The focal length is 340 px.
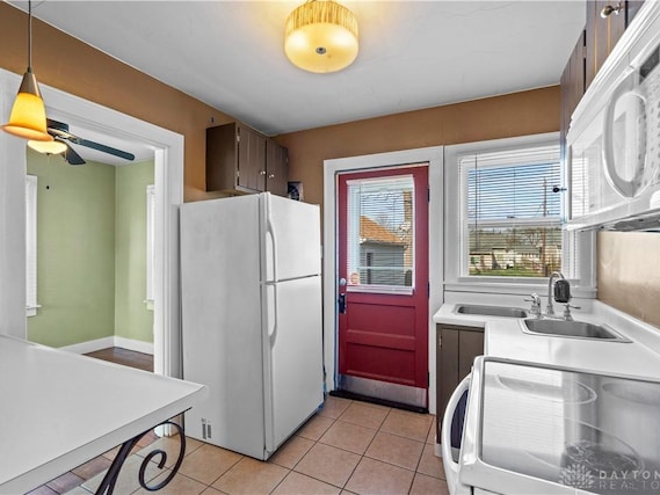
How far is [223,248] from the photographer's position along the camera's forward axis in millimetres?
2246

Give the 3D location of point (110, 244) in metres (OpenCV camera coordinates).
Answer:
(-2.91, -0.04, 4.37)

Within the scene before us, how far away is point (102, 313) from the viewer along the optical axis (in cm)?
427

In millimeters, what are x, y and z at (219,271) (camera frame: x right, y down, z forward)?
(-748, 166, 2260)

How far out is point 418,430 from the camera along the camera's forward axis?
2.51 meters

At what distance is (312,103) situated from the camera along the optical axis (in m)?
2.75

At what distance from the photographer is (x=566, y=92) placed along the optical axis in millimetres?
1843

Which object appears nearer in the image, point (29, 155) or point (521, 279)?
point (521, 279)

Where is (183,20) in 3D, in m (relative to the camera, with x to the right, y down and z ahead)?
(-0.76, -1.17, 1.72)

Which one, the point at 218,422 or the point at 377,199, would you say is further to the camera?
the point at 377,199

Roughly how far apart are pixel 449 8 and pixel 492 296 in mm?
1899

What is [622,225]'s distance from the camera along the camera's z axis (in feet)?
3.55

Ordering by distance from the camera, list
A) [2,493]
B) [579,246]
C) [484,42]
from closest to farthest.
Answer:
1. [2,493]
2. [484,42]
3. [579,246]

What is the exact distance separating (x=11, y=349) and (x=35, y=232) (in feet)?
10.3

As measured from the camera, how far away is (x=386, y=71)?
7.46 ft

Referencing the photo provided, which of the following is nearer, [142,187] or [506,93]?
[506,93]

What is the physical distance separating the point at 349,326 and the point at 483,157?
1.81 meters

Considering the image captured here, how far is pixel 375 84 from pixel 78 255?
3.91 meters

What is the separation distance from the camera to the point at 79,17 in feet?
5.52

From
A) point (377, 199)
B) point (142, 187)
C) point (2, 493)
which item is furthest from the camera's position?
point (142, 187)

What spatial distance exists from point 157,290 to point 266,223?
3.29 feet

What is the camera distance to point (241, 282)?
7.17 feet

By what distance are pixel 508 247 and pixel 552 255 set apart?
284mm
